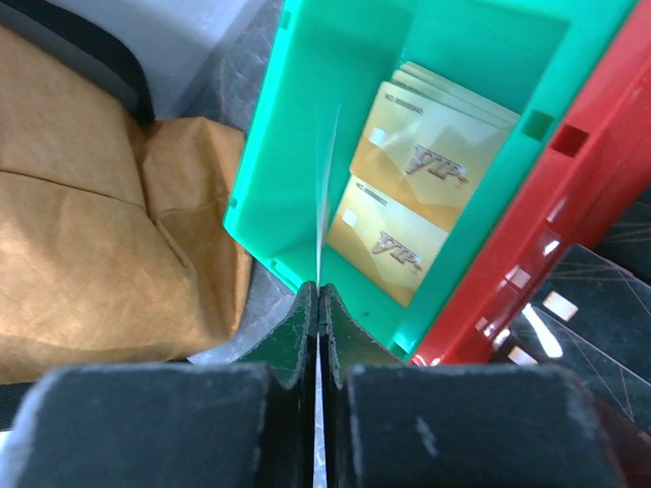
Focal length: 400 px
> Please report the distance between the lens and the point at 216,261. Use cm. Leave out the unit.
32.4
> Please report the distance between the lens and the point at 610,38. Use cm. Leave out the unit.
9.4
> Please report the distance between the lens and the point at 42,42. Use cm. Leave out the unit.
25.5
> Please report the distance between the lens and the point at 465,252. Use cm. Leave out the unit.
12.5
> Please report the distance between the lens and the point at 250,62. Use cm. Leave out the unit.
30.4
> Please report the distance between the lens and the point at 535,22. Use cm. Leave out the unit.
11.4
